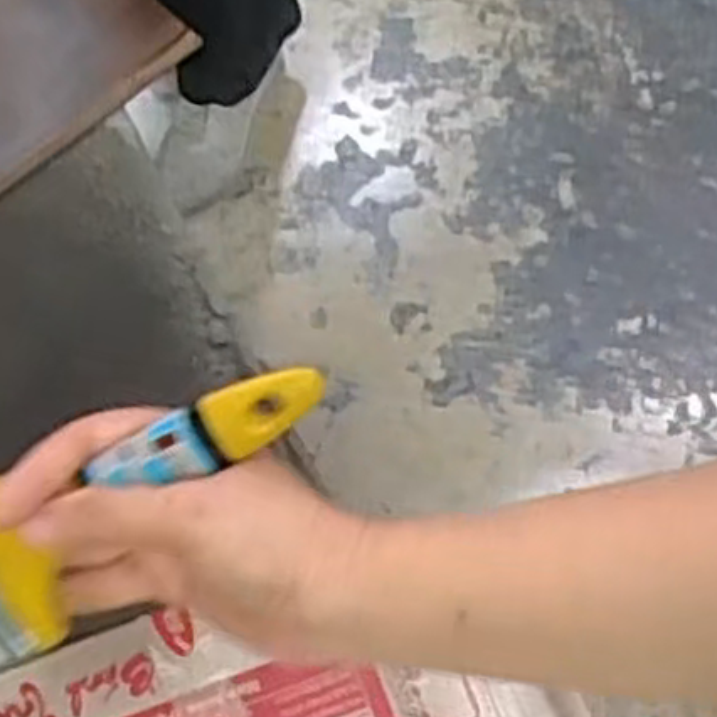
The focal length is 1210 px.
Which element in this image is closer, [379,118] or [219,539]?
[219,539]

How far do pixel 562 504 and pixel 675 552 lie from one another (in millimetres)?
42

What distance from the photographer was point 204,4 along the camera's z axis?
125.9 centimetres

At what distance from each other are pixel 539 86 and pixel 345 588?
3.985 feet

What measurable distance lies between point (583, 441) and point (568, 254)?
0.234m

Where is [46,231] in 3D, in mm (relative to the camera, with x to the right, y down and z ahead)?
(-253, -102, 984)

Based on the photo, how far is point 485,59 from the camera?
1.547 meters

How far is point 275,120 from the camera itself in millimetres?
1518

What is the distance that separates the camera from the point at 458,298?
1433 millimetres

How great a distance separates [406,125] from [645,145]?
29.0 cm

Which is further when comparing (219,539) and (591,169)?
(591,169)

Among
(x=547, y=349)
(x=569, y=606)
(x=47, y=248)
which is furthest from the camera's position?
(x=547, y=349)

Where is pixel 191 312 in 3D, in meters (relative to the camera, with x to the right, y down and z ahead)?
(-0.136, -0.037, 0.981)

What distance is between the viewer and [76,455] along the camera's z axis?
0.438 meters

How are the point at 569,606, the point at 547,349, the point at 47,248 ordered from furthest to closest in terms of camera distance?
the point at 547,349 → the point at 47,248 → the point at 569,606

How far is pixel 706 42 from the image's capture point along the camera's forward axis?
1.545m

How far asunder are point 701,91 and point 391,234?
42.1 cm

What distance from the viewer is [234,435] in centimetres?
43.0

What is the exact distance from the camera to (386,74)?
1.538m

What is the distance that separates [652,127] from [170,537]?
122.1cm

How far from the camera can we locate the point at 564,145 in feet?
4.932

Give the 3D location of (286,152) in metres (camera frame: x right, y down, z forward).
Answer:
(-0.088, -0.251, 1.506)

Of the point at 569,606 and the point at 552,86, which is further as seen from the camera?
the point at 552,86
